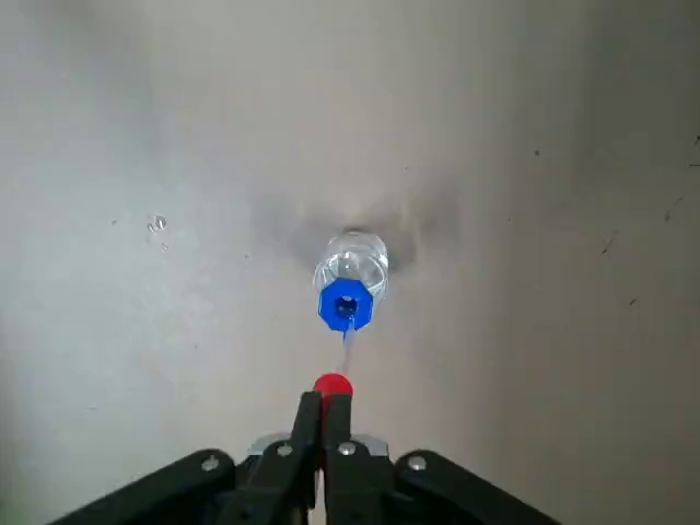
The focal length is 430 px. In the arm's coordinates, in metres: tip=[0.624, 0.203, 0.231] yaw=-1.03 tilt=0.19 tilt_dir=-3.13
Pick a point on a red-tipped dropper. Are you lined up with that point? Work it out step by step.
Red-tipped dropper: pixel (331, 385)
Where the gripper would land: (356, 300)
Error right in the image ≈ 0.002 m
Error up in the image ≈ 0.011 m (measured in the arm's xy plane; from this camera angle, the point appears below the landing spot)
Image right, in the arm's axes = (cos(yaw), sin(yaw)) = (cos(-1.03), sin(-1.03)) = (0.515, -0.857)
Image up, in the arm's axes = (-sin(yaw), cos(yaw)) = (0.857, 0.515)
Move = error right × image right + error up × image up = 0.002 × (0.515, -0.857) + 0.011 × (0.857, 0.515) = (0.010, 0.004) m
Goal = tip + move = (0.624, 0.203) + (0.010, 0.004) = (0.634, 0.207) m
Distance to move = √(0.010² + 0.004²) = 0.011 m
Lined up (within 0.02 m)? 0.011 < 0.02, so yes
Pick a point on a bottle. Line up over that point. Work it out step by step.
Bottle: pixel (350, 283)
Where the gripper would land: (356, 300)
Error right in the image ≈ -0.003 m
Error up in the image ≈ 0.010 m
Image right, in the arm's axes = (cos(yaw), sin(yaw)) = (cos(-1.03), sin(-1.03)) = (0.515, -0.857)
Image up, in the arm's axes = (-sin(yaw), cos(yaw)) = (0.857, 0.515)
Move = error right × image right + error up × image up = -0.003 × (0.515, -0.857) + 0.010 × (0.857, 0.515) = (0.007, 0.008) m
Goal = tip + move = (0.624, 0.203) + (0.007, 0.008) = (0.631, 0.211) m
Distance to move = √(0.007² + 0.008²) = 0.011 m
Lined up before moving (within 0.02 m)? 0.011 < 0.02, so yes
